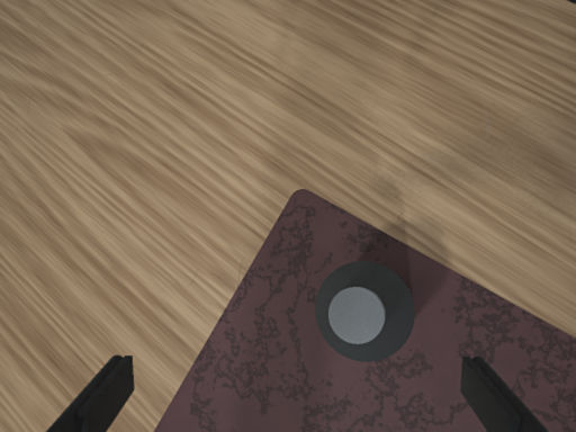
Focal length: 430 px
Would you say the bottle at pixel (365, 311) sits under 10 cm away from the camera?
No
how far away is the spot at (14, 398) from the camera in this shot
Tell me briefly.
Looks like 44.7 cm.
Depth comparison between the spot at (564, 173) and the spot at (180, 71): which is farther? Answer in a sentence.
The spot at (180, 71) lies farther out.
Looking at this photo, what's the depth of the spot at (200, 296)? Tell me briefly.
Roughly 40.9 cm from the viewpoint.
